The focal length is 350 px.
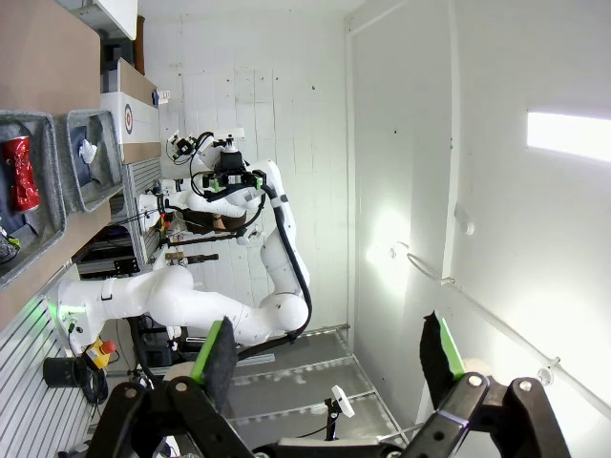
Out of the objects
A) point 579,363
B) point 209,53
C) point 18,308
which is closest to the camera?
point 18,308

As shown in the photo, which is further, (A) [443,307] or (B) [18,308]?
(A) [443,307]

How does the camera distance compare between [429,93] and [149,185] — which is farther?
[429,93]

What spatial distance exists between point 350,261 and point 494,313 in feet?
7.51

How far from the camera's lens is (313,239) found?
3.98 metres

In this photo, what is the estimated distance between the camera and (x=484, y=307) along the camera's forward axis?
214.1cm

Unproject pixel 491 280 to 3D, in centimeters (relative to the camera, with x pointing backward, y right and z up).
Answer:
(-209.2, 121.1, -30.2)

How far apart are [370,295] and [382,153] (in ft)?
5.22

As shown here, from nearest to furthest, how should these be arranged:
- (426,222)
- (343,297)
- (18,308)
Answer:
(18,308)
(426,222)
(343,297)

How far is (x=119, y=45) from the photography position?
2638mm

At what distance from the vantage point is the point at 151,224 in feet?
6.13

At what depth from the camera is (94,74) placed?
79.5 cm

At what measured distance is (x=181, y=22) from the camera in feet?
9.44

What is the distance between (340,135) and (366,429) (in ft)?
10.63

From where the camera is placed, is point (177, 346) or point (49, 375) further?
point (177, 346)

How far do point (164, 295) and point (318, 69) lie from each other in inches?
130.46

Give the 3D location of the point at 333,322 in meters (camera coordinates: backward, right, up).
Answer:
(-4.404, 0.305, -1.147)

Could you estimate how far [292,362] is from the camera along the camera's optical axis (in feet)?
12.71

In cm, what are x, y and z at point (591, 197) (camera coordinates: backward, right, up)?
(-128.2, 137.0, 18.4)

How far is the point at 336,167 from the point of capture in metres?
3.83

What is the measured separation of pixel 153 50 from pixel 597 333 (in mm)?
4159

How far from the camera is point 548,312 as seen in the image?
160.8 centimetres

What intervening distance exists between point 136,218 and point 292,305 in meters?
1.31
